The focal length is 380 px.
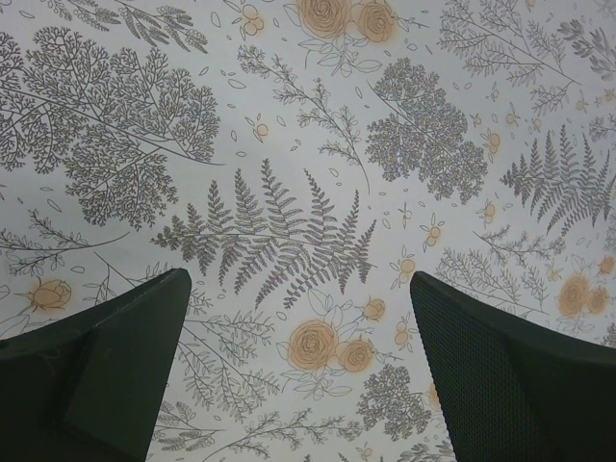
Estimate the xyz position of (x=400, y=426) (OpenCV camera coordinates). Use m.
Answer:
(0.087, 0.166, 0.324)

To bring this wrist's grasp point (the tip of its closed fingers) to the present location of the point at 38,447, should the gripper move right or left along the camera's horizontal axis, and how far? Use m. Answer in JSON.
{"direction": "left", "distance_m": 0.048}

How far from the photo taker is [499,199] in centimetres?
32.8

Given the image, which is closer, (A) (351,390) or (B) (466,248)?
(A) (351,390)

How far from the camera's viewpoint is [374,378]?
30.7cm

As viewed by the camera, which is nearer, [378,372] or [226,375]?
[226,375]

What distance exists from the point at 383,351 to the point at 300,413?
0.081 metres

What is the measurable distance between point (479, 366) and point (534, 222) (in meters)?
0.311

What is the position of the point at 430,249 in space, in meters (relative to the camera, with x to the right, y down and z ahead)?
(0.107, 0.012, 0.309)

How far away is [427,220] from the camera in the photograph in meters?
0.303

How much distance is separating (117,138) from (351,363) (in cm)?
22.9

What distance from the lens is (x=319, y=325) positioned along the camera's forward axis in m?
0.281

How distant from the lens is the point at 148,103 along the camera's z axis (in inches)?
8.67

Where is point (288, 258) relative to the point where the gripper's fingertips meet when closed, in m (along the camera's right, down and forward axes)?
(-0.007, -0.001, 0.116)

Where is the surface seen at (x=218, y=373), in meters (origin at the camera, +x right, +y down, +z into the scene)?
(-0.057, 0.096, 0.259)

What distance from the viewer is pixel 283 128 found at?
251mm

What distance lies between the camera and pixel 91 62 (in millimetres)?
207

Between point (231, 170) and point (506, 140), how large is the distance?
238mm

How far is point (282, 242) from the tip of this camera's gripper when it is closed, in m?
0.114

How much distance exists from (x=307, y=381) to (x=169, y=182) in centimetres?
17.5

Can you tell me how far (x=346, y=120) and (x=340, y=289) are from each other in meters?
0.122

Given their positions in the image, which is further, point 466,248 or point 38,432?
point 466,248

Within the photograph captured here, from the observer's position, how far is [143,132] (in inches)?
8.72

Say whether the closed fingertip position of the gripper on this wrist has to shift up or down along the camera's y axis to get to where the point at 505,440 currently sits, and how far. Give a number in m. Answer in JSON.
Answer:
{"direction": "down", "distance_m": 0.027}

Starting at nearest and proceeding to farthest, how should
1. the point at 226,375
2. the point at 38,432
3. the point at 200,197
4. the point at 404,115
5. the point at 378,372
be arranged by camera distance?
the point at 38,432 < the point at 200,197 < the point at 226,375 < the point at 404,115 < the point at 378,372

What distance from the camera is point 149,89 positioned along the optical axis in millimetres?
219

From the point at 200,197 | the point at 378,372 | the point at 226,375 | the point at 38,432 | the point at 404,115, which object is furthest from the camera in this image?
the point at 378,372
